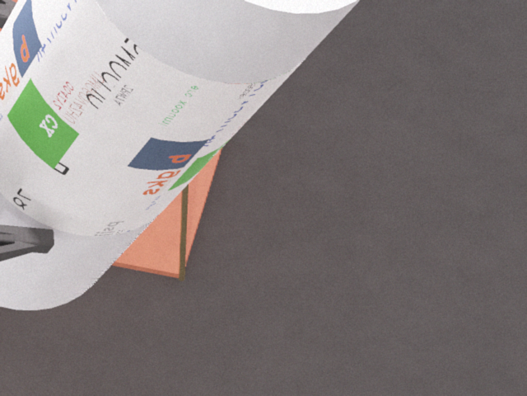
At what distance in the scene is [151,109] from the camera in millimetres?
402

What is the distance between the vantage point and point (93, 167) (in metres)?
0.435

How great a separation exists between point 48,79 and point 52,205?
0.062 m

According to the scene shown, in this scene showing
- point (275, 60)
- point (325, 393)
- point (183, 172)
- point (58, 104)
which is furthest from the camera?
point (325, 393)

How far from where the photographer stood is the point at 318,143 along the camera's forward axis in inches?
80.06

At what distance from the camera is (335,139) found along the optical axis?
80.38 inches

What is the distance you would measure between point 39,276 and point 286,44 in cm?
18.0

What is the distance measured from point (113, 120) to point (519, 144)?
1.716m

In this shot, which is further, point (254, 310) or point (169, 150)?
point (254, 310)

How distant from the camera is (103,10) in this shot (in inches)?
14.93

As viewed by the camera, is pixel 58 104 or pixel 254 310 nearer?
pixel 58 104

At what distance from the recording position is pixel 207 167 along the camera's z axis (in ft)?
6.449

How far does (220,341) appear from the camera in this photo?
175.1 centimetres

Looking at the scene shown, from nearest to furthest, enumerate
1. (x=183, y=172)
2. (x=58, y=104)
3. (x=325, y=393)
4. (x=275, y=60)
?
(x=275, y=60) < (x=58, y=104) < (x=183, y=172) < (x=325, y=393)

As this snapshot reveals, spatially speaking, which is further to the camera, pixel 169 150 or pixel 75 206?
pixel 75 206

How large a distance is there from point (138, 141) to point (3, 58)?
0.061 meters

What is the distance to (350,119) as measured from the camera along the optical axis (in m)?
2.078

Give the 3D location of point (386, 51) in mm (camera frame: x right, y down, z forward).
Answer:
(210, -250, 2202)

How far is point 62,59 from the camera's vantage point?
1.329 feet

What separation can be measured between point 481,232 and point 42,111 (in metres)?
1.554

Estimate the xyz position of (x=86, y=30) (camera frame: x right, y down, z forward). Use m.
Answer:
(-0.054, -0.050, 0.389)

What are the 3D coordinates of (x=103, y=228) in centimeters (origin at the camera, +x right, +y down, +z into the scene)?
(-5.9, 1.1, 47.5)

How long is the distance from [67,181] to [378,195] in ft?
5.039
